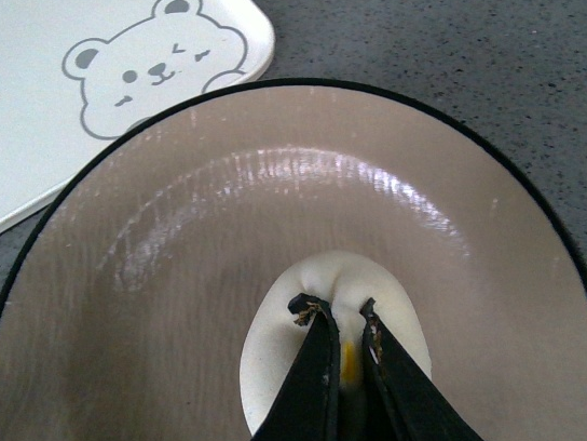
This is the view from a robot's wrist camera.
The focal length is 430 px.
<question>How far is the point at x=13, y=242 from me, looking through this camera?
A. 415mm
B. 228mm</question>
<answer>B. 228mm</answer>
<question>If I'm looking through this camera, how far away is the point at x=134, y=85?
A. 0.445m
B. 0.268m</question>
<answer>B. 0.268m</answer>
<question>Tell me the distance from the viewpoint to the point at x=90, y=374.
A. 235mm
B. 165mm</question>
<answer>B. 165mm</answer>
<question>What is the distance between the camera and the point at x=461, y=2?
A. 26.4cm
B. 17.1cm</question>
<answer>A. 26.4cm</answer>
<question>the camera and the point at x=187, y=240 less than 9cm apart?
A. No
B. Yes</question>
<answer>A. No</answer>
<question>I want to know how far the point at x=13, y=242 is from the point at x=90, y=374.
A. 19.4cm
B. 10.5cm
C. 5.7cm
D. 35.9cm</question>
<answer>B. 10.5cm</answer>
